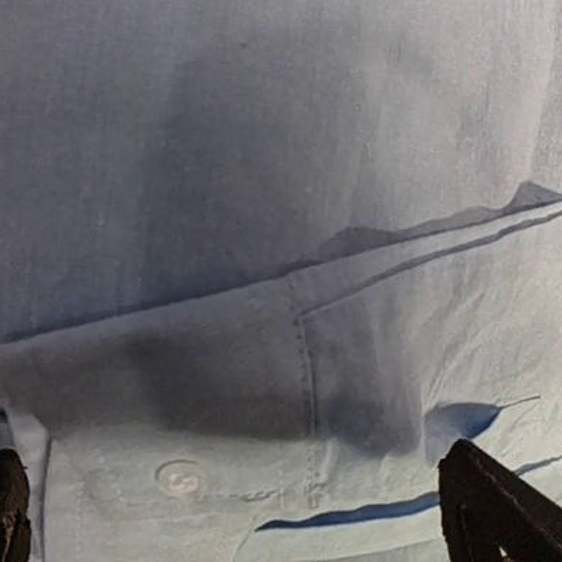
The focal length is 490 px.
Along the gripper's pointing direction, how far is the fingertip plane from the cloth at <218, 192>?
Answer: 0.029 m
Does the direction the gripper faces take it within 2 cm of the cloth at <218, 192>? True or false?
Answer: false
